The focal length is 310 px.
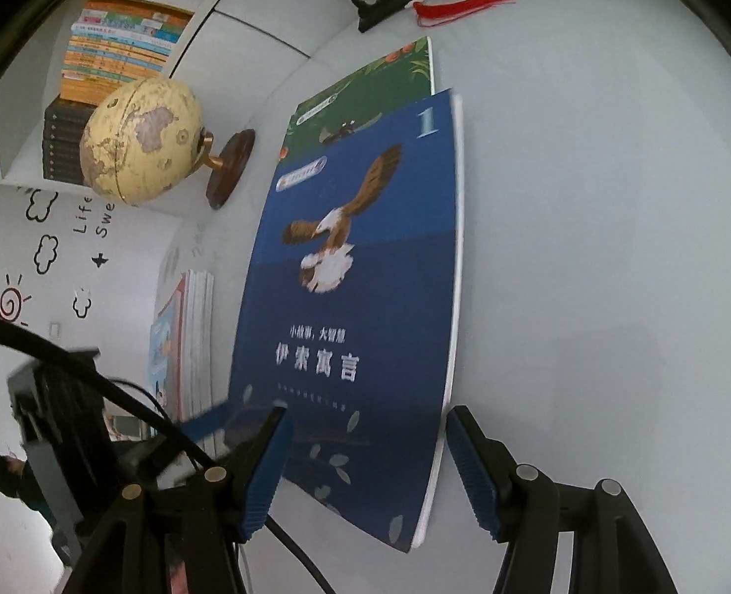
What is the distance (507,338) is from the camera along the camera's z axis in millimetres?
110

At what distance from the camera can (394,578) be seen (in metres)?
0.110

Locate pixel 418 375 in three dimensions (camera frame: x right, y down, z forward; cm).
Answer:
(2.2, 3.2, 12.2)

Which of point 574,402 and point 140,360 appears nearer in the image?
point 574,402

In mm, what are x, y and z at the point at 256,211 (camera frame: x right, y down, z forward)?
(-115, -94, 304)

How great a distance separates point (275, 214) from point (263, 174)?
12.4 cm

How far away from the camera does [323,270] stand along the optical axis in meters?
0.175

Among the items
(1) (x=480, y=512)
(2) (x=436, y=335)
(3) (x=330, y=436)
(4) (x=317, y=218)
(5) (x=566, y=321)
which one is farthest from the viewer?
(4) (x=317, y=218)

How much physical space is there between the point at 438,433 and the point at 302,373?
87 mm

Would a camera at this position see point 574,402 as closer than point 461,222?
Yes

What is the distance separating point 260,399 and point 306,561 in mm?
128

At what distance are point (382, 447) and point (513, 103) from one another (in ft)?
0.607

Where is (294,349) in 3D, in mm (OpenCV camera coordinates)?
(-42, 31, 176)

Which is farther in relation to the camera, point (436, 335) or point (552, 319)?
point (436, 335)

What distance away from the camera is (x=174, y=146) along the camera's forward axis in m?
0.292

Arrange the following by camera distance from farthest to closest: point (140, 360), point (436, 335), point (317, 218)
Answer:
point (140, 360), point (317, 218), point (436, 335)

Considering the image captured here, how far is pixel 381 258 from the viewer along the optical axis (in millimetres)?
148

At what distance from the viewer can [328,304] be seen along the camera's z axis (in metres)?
0.165

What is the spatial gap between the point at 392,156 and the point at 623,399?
0.529 ft

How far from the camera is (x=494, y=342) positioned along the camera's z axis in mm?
113

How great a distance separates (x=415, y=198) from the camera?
5.65 inches

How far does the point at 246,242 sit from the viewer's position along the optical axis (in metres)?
0.302

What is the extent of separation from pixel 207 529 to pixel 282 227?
0.660ft
